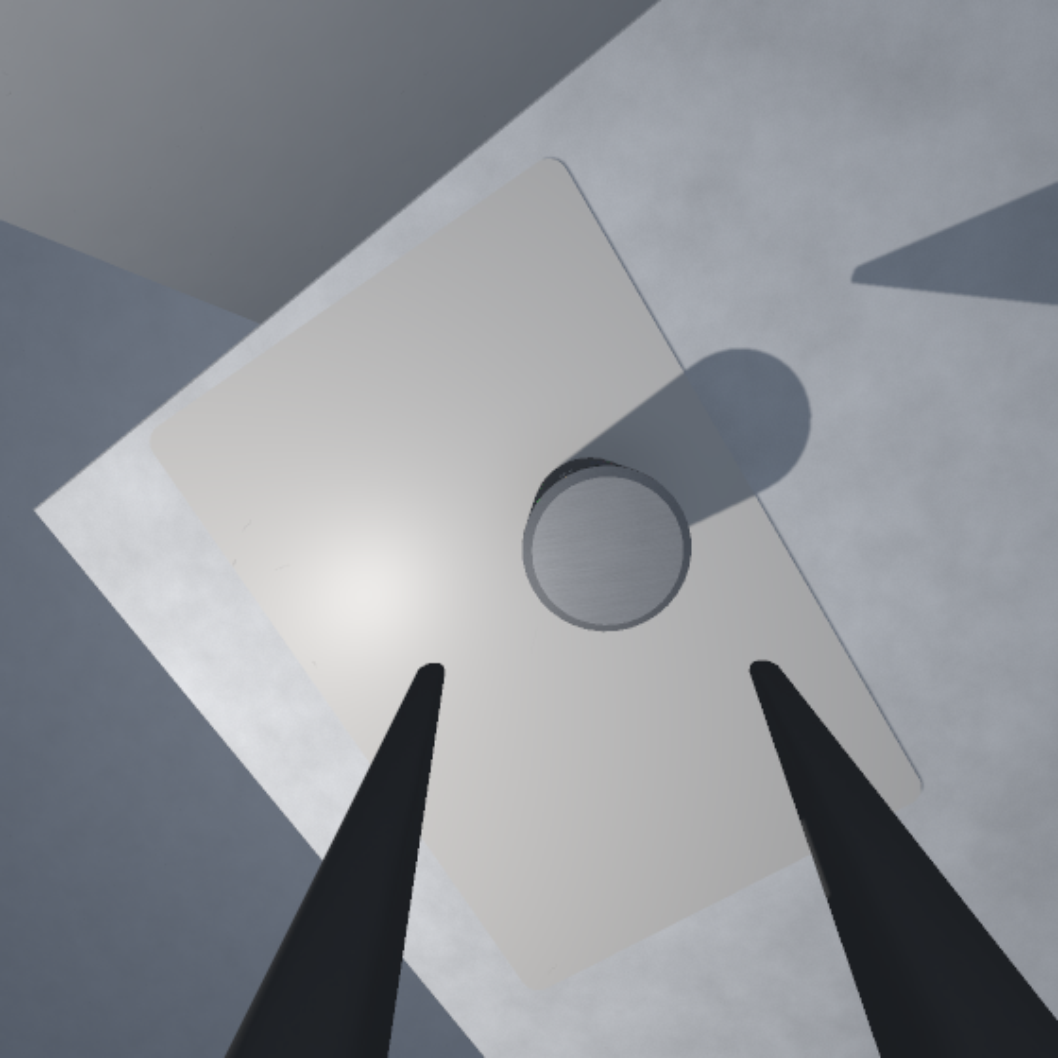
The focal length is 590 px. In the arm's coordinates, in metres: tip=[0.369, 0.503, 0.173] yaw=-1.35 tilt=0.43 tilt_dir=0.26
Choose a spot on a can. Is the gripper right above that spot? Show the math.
Can: at (605, 545)
Spot straight below the gripper: (575, 558)
Offset right in the image ~ 0.012 m
Offset up in the image ~ 0.006 m
Image right, in the arm's axes = (cos(yaw), sin(yaw)) = (cos(-1.35), sin(-1.35)) = (0.219, -0.976)
Image up, in the arm's axes = (-sin(yaw), cos(yaw)) = (0.976, 0.219)
Move = offset right * image right + offset up * image up = 0.012 * (0.219, -0.976) + 0.006 * (0.976, 0.219) = (0.008, -0.010) m
New position = tip + move = (0.369, 0.503) + (0.008, -0.010) = (0.377, 0.493) m
Distance to move = sqrt(0.008**2 + (-0.010)**2) = 0.013 m
Lined up (within 0.02 m)? 0.013 < 0.02, so yes
